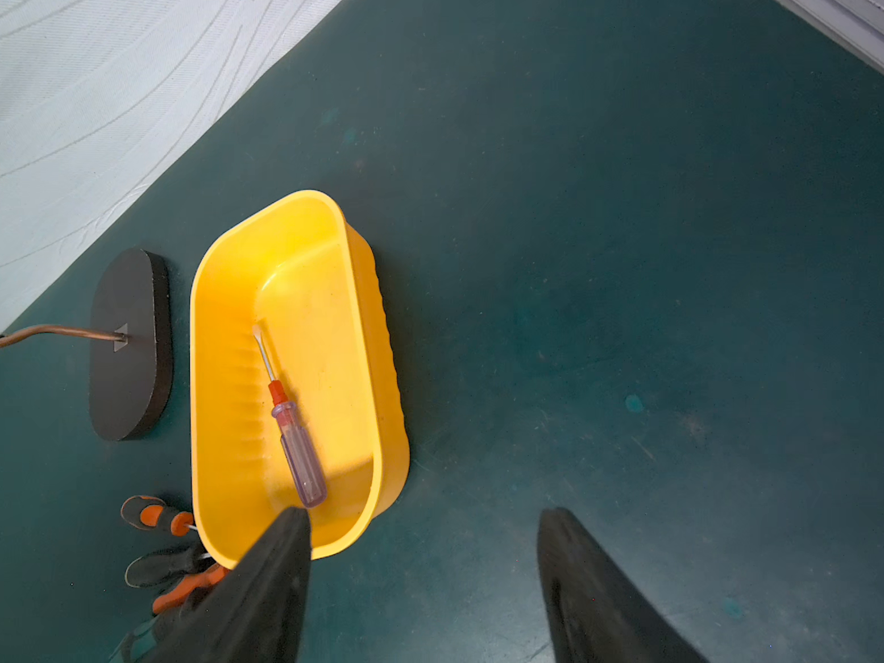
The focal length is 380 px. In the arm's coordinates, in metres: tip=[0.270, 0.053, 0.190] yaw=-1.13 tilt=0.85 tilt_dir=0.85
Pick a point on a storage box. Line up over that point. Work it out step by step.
Storage box: at (219, 406)
Spot straight below the gripper: (525, 476)
Error right in the image ≈ -0.242 m
Error up in the image ≈ 0.047 m
Image right, in the arm's axes = (cos(yaw), sin(yaw)) = (cos(-1.13), sin(-1.13)) = (0.427, -0.904)
Image up, in the arm's axes = (-sin(yaw), cos(yaw)) = (0.904, 0.427)
Move = error right × image right + error up × image up = -0.242 × (0.427, -0.904) + 0.047 × (0.904, 0.427) = (-0.061, 0.239) m
Goal = tip + move = (0.270, 0.053) + (-0.061, 0.239) = (0.209, 0.292) m
Length of the move = √((-0.061)² + 0.239²) = 0.247 m
Lined up already (within 0.02 m)? 0.247 ≥ 0.02, so no
